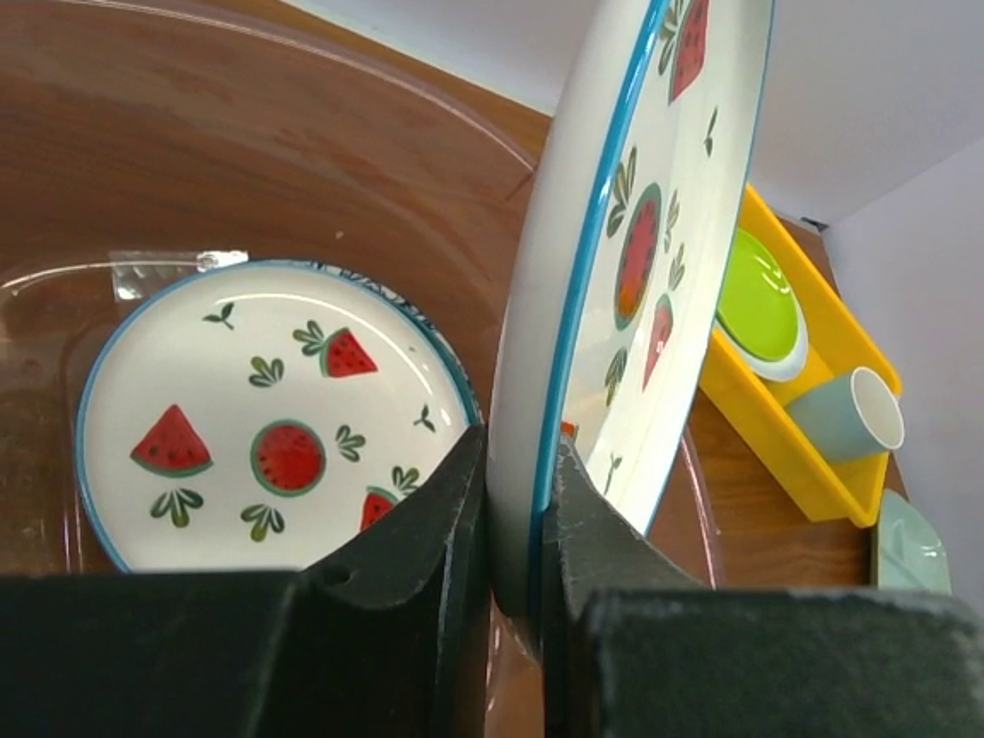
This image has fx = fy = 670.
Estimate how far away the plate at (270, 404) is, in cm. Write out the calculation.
Actual size ≈ 21.2 cm
Opposite edges: (80, 418), (478, 411)
Size in pixels = √((478 - 80)² + (418 - 411)²) = 398 px
Depth = focal length · actual size / size in pixels = 670 · 21.2 / 398 = 35.7 cm
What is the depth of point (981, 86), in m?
0.776
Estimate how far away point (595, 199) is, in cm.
9.4
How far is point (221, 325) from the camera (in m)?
0.349
